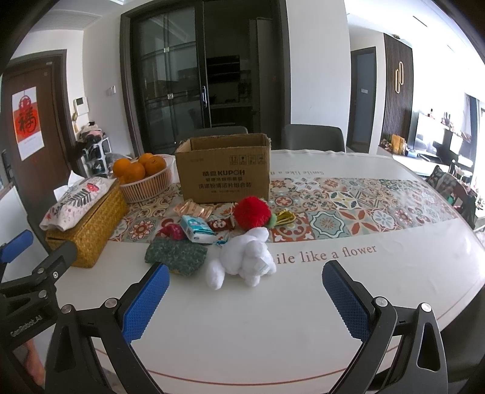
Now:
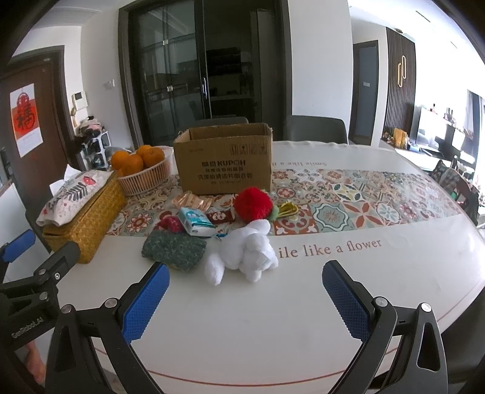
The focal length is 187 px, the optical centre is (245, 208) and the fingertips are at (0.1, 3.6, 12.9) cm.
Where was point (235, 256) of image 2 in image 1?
[235, 262]
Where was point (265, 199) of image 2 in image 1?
[264, 208]
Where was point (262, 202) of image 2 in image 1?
[261, 210]
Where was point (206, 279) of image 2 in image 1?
[207, 284]
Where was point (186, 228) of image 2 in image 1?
[187, 235]
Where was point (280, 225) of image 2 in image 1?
[278, 232]
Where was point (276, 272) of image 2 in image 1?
[274, 277]
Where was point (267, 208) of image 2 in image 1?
[265, 217]
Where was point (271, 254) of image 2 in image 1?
[269, 260]
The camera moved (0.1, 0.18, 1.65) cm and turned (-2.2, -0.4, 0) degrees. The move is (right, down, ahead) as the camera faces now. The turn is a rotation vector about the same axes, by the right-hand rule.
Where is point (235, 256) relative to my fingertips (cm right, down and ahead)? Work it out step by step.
In image 1: (235, 262)
Lens distortion: small
Corrected for the turn = (235, 262) rotated by (2.2, 0.4, 0) degrees = (236, 254)
Shift in y = 254 - 256 = -2 px, too small to triangulate
Depth ~ 27.7 cm
Right of the camera = (x - centre x) * depth / focal length = (235 - 245) * 27.7 / 187 = -1.5 cm
Down from the camera = (y - centre y) * depth / focal length = (256 - 208) * 27.7 / 187 = 7.1 cm
From the fingertips = (right, down, depth) - fingertips = (-1.5, 7.1, 27.7) - (0.1, 3.6, 12.9) = (-1.6, 3.5, 14.8) cm
Would the fingertips close on that exact spot? no
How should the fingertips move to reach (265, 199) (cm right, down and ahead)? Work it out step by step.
In image 1: (264, 208)
Lens distortion: small
Corrected for the turn = (264, 208) rotated by (2.2, 0.4, 0) degrees = (265, 201)
Shift in y = 201 - 199 = 2 px, too small to triangulate
Depth ~ 36.2 cm
Right of the camera = (x - centre x) * depth / focal length = (265 - 245) * 36.2 / 187 = 3.9 cm
Down from the camera = (y - centre y) * depth / focal length = (199 - 208) * 36.2 / 187 = -1.7 cm
From the fingertips = (right, down, depth) - fingertips = (3.9, -1.7, 36.2) - (0.1, 3.6, 12.9) = (3.8, -5.3, 23.3) cm
Would the fingertips close on that exact spot? no
